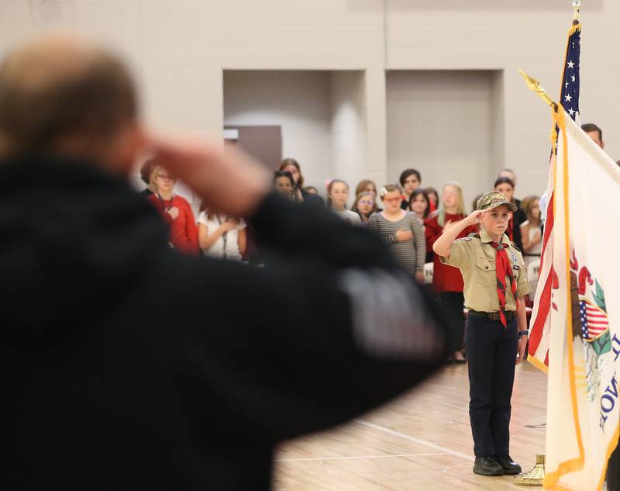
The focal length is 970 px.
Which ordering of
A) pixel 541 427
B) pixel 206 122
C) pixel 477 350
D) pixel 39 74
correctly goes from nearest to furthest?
pixel 39 74 → pixel 477 350 → pixel 541 427 → pixel 206 122

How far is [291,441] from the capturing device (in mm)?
1168

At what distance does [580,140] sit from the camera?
15.4ft

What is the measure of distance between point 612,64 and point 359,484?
366 inches

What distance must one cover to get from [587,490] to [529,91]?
9.04 m

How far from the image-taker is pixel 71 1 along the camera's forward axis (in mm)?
11570

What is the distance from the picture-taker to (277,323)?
1096 mm

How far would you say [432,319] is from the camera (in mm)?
1162

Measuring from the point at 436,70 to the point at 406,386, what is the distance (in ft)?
39.2

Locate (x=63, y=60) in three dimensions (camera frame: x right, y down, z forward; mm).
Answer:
(-270, -202, 1063)

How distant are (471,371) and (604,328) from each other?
1205 mm

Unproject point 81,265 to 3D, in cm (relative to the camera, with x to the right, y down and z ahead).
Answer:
(-24, 2, 101)

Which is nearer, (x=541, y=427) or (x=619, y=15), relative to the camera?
(x=541, y=427)

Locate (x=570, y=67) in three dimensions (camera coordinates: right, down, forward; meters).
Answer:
(1.56, -1.07, 5.84)

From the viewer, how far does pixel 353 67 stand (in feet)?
40.2

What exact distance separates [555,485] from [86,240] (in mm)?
4050

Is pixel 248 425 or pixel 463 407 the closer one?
pixel 248 425

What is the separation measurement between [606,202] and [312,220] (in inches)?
141

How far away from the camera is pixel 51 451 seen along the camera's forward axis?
1.06 meters

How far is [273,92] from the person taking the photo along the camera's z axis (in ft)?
42.0

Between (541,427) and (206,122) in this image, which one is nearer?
(541,427)

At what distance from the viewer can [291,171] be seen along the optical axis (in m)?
8.99

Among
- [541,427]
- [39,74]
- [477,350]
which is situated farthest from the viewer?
[541,427]
